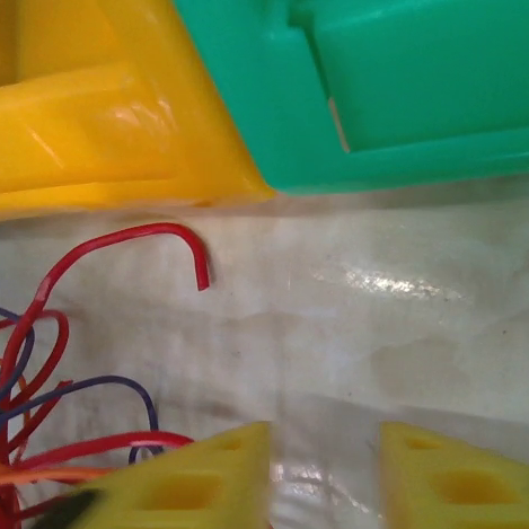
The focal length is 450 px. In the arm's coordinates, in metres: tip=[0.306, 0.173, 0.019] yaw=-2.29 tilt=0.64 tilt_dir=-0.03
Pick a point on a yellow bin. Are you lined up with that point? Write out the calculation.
Yellow bin: pixel (94, 109)
Where the gripper would land if lowered straight down: (344, 429)
Offset right in the image ≈ -0.027 m
Offset up in the image ≈ 0.063 m
Image right, in the arm's axes = (cos(yaw), sin(yaw)) = (cos(-2.29), sin(-2.29)) = (-0.659, -0.752)
Image up, in the arm's axes = (-sin(yaw), cos(yaw)) = (0.752, -0.659)
Move = offset right · image right + offset up · image up = -0.027 · (-0.659, -0.752) + 0.063 · (0.752, -0.659) = (0.065, -0.021) m
New position = tip + move = (0.306, 0.173) + (0.065, -0.021) = (0.371, 0.152) m
Distance to move = √(0.065² + (-0.021)²) = 0.068 m
Lined up (within 0.02 m)? 0.068 ≥ 0.02, so no
